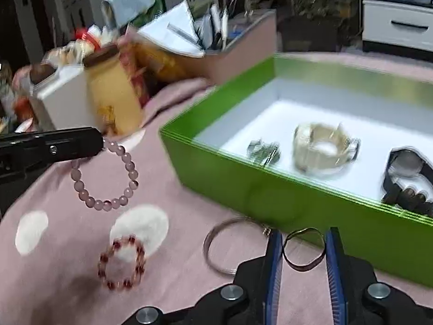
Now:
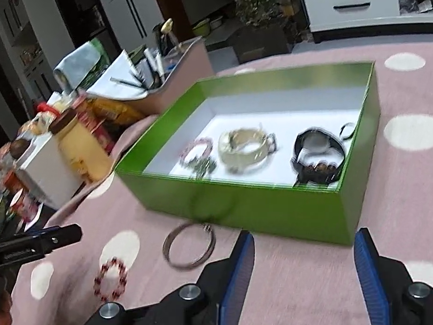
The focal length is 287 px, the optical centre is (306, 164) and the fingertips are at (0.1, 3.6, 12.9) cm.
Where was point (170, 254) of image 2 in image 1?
[211, 252]
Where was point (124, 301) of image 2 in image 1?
[142, 295]
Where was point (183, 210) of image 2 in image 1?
[235, 200]
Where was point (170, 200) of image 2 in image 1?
[219, 184]
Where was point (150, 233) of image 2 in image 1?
[185, 217]
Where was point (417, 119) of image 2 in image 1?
out of view
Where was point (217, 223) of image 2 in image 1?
[278, 228]
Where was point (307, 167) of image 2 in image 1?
[405, 191]
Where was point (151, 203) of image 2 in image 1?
[191, 180]
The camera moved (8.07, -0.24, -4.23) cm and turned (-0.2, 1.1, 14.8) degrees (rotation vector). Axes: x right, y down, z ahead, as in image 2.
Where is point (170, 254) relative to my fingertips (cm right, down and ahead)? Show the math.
Match in image 1: (211, 252)
Lens distortion: too large to triangulate
Depth by eye ≈ 27.1 cm
Right of the camera ≈ -14.5 cm
Down from the camera ≈ 9.7 cm
Offset = (right, down, depth) − fingertips = (-14.5, 9.7, 27.1) − (0.1, 3.6, 12.9) = (-14.6, 6.1, 14.2) cm
If I closed now, would that point be between the fingertips? no
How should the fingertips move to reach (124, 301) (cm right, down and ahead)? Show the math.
Match in image 1: (142, 295)
Lens distortion: too large to triangulate
Depth by eye ≈ 23.3 cm
Right of the camera ≈ -19.3 cm
Down from the camera ≈ 14.5 cm
Offset = (right, down, depth) − fingertips = (-19.3, 14.5, 23.3) − (0.1, 3.6, 12.9) = (-19.4, 10.9, 10.4) cm
If I closed now, would that point be between the fingertips? no
